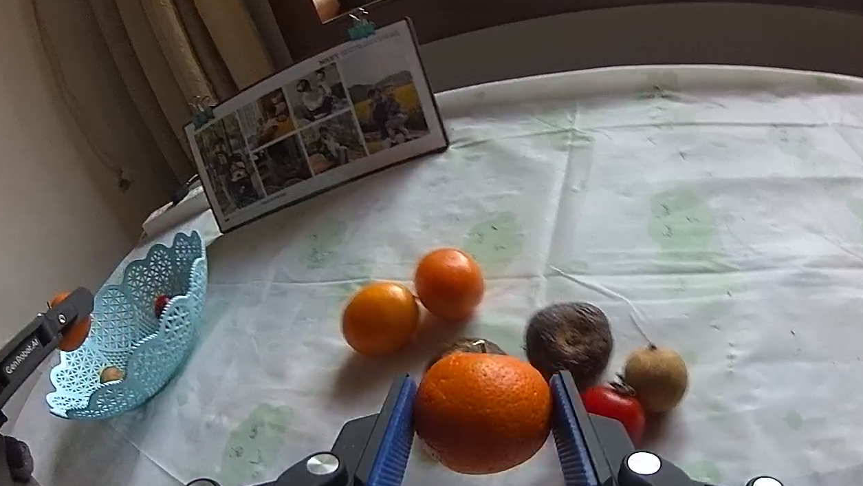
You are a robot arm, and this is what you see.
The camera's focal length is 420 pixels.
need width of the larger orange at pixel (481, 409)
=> 0.036 meters
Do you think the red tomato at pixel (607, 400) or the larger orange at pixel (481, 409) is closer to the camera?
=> the larger orange
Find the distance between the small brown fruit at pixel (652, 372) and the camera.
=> 0.149 meters
